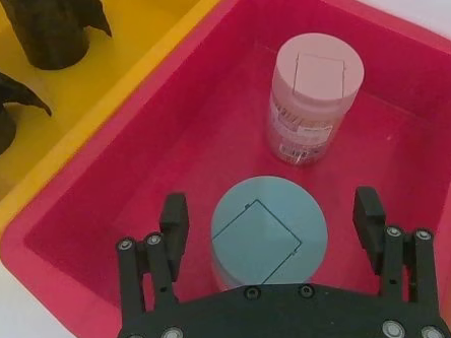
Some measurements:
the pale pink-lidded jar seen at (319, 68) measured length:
8.7 centimetres
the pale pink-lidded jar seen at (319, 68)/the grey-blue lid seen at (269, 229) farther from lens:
the pale pink-lidded jar
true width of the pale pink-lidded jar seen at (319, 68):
4.5 centimetres
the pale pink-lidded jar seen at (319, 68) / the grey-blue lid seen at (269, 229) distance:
9.7 centimetres
